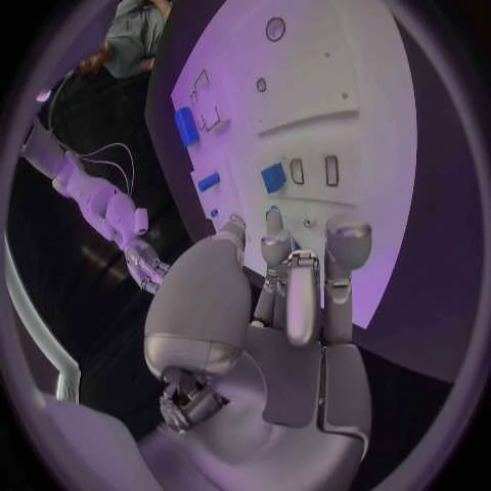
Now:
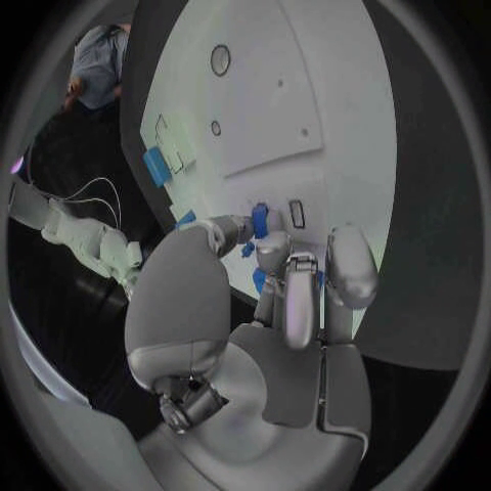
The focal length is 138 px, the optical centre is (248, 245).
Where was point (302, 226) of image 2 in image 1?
[335, 184]
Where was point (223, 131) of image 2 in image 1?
[269, 87]
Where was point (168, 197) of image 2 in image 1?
[190, 162]
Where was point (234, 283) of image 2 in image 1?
[246, 262]
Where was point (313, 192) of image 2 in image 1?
[349, 149]
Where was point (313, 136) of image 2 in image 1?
[352, 99]
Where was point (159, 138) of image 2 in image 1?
[195, 95]
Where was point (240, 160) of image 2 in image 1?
[282, 115]
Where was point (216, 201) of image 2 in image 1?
[246, 161]
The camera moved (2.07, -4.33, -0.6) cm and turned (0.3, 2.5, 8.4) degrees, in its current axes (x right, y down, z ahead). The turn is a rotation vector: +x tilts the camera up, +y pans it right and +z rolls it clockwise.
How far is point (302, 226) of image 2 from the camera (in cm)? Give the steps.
In image 1: (335, 184)
Lens distortion: too large to triangulate
Depth by eye ≈ 12.1 cm
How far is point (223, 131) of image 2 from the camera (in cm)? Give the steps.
In image 1: (269, 87)
Lens distortion: too large to triangulate
Depth by eye ≈ 11.2 cm
